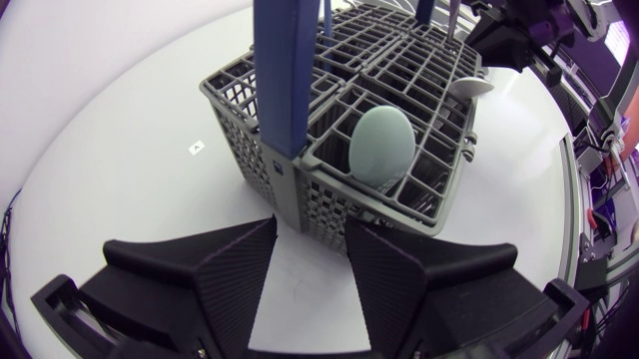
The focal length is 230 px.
How far is the white spoon @ (471, 87) from me, looking through this camera?
0.109 metres.
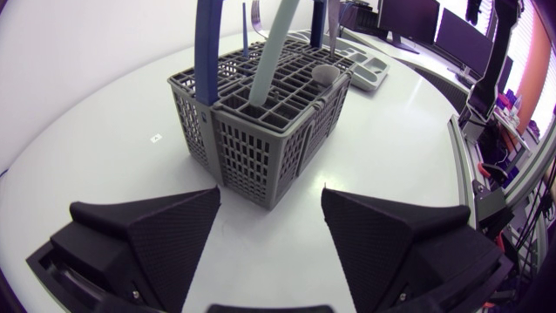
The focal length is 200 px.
How far is the pale-green handle @ (277, 47) from me, looking through this camera?
0.124 metres.
